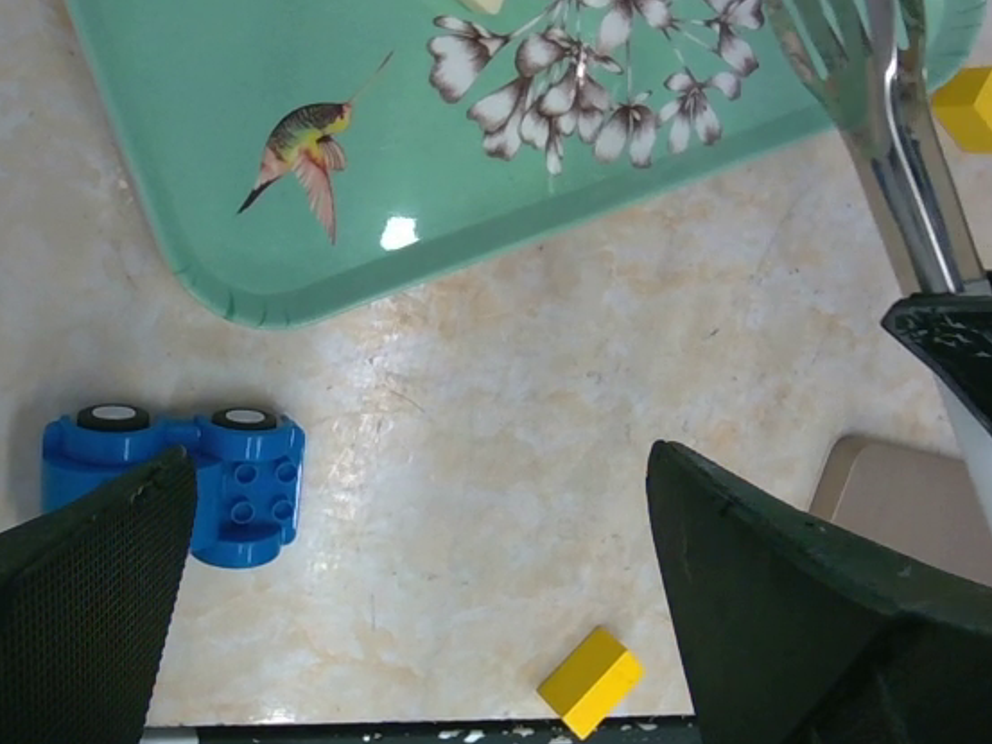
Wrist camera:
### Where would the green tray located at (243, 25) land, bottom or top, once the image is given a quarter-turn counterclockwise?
bottom

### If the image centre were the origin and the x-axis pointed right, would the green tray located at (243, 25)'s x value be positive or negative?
negative

